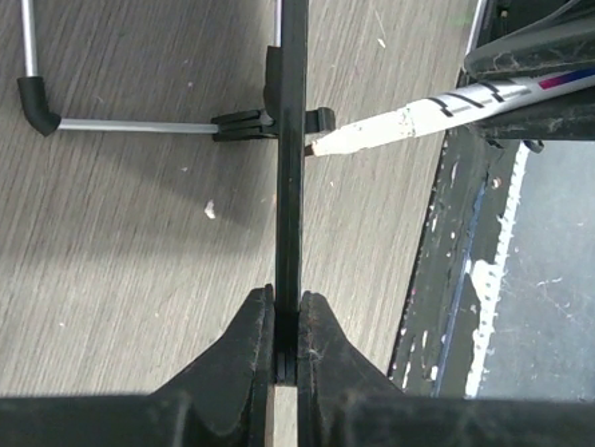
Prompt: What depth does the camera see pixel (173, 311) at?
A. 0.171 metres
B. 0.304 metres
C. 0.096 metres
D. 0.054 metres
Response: B

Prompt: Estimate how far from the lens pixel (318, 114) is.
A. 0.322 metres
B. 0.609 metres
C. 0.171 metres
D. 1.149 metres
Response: A

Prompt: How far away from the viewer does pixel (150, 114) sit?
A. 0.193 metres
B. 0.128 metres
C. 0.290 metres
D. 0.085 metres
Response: C

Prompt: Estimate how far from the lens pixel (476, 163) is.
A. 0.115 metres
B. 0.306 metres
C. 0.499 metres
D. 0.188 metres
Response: C

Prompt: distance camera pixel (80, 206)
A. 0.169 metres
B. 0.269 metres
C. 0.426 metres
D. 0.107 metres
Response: B

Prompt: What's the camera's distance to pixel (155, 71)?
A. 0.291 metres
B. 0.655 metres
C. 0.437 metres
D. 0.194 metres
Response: A

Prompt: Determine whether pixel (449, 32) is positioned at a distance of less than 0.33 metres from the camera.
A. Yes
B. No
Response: B

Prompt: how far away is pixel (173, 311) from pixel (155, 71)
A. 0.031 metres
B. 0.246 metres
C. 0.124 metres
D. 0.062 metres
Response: C

